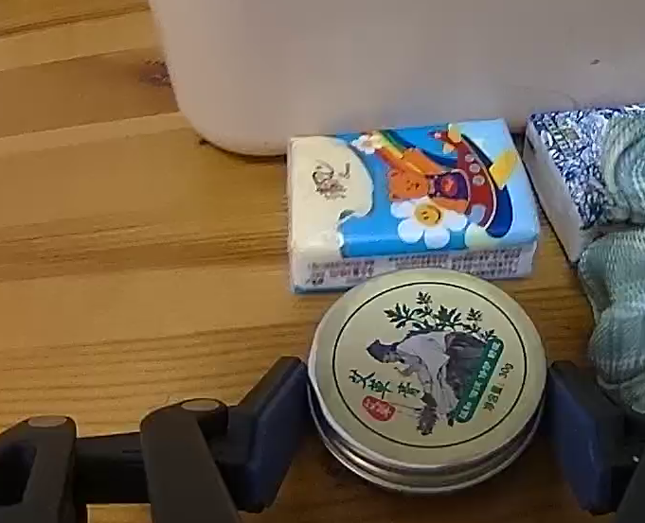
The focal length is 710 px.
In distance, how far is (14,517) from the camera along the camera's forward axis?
0.072 metres

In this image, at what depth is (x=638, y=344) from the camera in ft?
0.465

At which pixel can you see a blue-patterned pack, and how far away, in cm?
(565, 157), 18.8 cm

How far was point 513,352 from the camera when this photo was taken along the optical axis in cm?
14.3

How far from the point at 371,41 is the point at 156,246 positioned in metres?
0.086

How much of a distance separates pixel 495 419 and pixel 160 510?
0.077 meters

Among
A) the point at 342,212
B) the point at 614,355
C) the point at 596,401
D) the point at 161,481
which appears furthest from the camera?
the point at 342,212

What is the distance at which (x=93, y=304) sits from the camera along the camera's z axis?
19.4cm

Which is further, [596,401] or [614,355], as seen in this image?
[614,355]

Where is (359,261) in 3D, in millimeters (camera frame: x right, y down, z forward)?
(9, 0, 175)

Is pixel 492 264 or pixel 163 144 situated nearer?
pixel 492 264

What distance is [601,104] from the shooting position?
0.203 meters

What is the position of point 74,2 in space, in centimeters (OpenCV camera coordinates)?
(-12.3, -12.1, 31.2)

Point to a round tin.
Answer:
(428, 379)

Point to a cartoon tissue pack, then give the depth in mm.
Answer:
(414,204), 179 mm

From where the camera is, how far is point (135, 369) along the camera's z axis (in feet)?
0.590

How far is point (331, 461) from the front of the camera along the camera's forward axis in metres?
0.159

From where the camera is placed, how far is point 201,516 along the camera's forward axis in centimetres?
7.7

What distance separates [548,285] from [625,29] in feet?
0.250

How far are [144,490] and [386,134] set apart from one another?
0.128m
